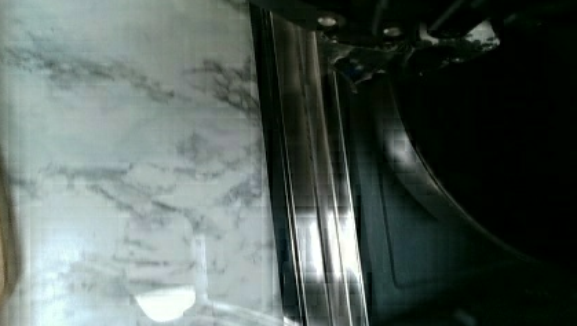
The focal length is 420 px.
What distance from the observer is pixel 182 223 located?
0.220m

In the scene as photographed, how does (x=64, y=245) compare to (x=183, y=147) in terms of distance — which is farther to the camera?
(x=183, y=147)

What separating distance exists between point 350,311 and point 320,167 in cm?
7.2

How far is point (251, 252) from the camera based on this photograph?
0.757ft

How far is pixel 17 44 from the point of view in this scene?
0.664ft

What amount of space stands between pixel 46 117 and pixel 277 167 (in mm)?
112

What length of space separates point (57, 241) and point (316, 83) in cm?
14.3

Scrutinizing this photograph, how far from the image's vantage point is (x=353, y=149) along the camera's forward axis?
0.220 metres

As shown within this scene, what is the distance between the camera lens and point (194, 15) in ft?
0.768

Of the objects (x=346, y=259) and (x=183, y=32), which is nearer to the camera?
(x=346, y=259)

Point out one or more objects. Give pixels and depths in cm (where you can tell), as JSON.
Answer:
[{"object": "bowl", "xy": [438, 204]}, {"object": "door", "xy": [307, 168], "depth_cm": 21.0}]

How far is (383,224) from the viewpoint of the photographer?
0.227 meters

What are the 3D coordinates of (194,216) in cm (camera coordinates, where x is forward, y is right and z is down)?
(22.2, -4.9, 2.8)

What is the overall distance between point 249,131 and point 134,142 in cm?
6.1

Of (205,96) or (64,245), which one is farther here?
(205,96)

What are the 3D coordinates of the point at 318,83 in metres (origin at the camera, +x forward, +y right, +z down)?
(0.211, 0.015, -0.040)

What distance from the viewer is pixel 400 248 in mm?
229

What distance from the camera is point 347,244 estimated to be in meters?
0.210
